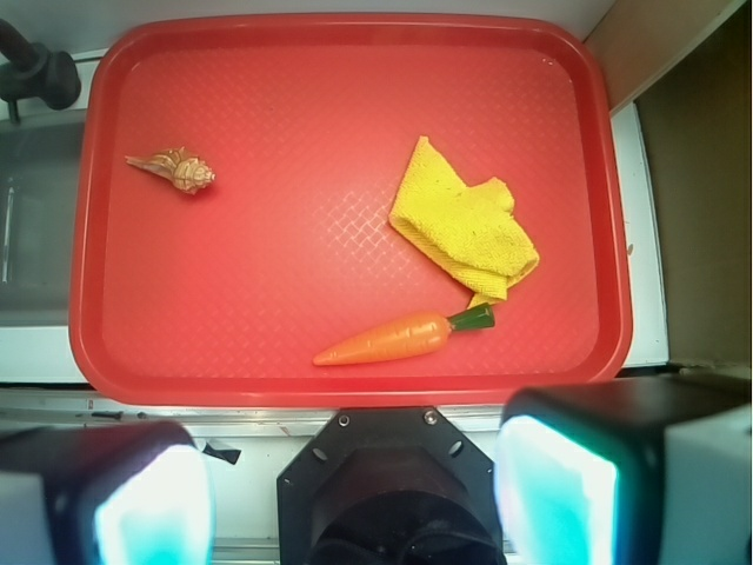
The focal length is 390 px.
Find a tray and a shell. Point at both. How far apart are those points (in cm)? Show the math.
Tray: at (353, 383), depth: about 27.8 cm
Shell: at (177, 172), depth: about 26.7 cm
Gap across the image: about 19.3 cm
Depth gap = 27.8 - 26.7 = 1.1 cm
Straight-line distance = sqrt(gap across the image^2 + depth gap^2) = sqrt(19.3^2 + 1.1^2) = 19.3 cm
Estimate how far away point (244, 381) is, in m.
0.280
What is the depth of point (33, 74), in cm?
27.5
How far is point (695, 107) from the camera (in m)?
0.250
